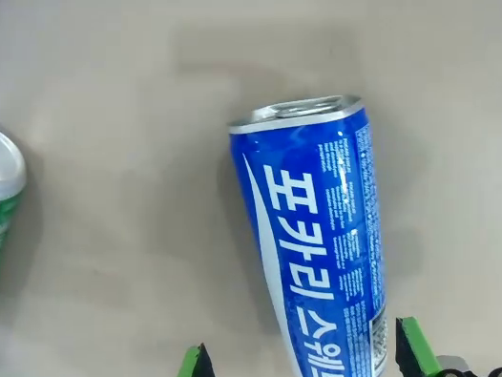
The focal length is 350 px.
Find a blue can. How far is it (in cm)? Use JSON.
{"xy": [303, 152], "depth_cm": 10.5}
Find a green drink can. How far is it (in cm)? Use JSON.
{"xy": [4, 161], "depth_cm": 12.7}
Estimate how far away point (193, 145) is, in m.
0.146
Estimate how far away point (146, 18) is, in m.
0.118
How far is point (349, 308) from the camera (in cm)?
13.2
